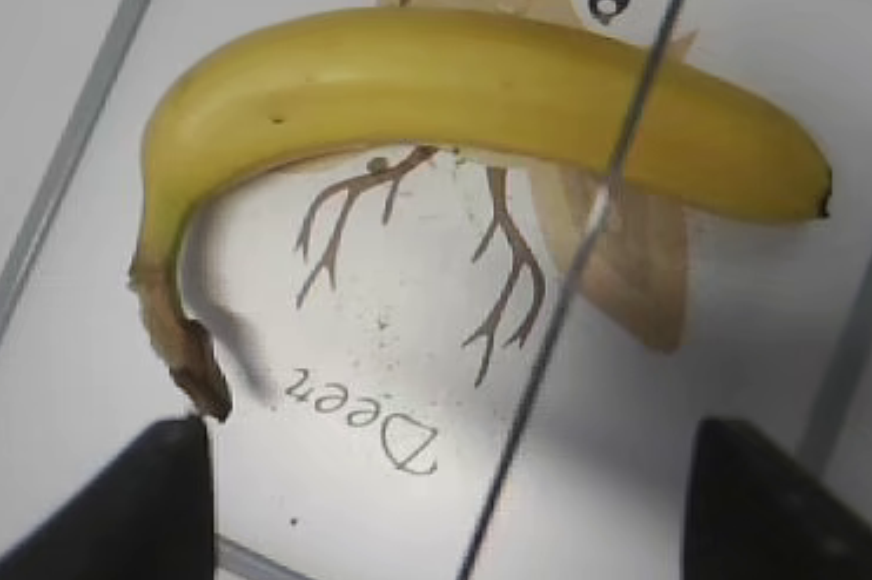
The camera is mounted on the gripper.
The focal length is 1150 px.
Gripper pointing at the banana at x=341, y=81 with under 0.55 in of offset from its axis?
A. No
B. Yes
A
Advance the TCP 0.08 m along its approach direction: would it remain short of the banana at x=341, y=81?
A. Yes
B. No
A
